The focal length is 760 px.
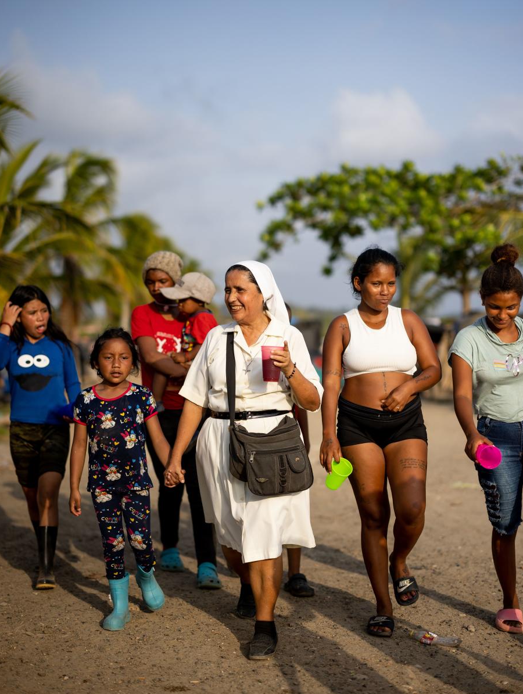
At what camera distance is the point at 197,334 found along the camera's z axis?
5.24 meters

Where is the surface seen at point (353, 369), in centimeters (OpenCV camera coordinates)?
(53, 13, 439)

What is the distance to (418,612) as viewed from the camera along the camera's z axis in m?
4.65

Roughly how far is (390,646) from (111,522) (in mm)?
1703

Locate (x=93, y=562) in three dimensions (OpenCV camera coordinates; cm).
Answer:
(-128, 165, 580)

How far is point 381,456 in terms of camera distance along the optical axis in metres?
4.37

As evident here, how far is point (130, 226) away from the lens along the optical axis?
67.8 ft

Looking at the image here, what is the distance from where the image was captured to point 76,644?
412 cm

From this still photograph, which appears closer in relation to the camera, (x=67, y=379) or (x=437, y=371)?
(x=437, y=371)

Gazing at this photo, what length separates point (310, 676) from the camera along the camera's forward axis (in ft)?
12.2

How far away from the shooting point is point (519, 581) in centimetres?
512

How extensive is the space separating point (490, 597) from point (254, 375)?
225 cm

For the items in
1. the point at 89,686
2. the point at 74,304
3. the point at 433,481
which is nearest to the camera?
the point at 89,686

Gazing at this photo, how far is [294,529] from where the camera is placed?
4.04 meters

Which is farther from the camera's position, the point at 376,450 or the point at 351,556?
the point at 351,556

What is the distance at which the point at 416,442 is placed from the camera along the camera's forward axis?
434 centimetres

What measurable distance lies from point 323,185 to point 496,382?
19838mm

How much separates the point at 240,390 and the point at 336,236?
19993mm

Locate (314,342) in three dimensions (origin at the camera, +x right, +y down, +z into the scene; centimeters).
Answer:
(136, -10, 1930)

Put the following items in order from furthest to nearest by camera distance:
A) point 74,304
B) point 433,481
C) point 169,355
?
point 74,304, point 433,481, point 169,355

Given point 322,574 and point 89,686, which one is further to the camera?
point 322,574

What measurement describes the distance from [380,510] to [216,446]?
41.0 inches

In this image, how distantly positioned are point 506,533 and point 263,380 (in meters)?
1.67
